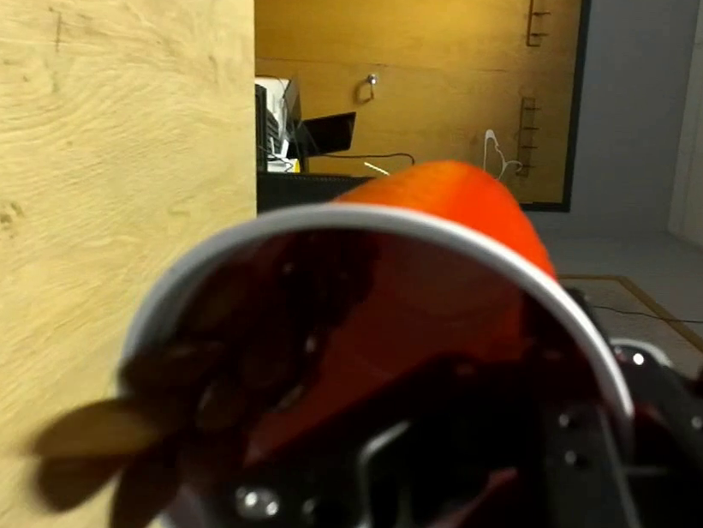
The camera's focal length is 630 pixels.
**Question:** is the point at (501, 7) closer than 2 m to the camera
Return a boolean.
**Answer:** False

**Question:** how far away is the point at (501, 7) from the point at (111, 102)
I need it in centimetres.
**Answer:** About 324.5 cm apart.

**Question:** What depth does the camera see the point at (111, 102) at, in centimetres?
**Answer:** That's 41.0 cm.

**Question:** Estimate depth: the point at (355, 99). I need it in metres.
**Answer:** Close to 3.423 m.

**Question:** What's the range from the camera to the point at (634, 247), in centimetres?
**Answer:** 390.4 cm from the camera.

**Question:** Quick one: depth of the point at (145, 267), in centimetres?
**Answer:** Close to 46.2 cm.

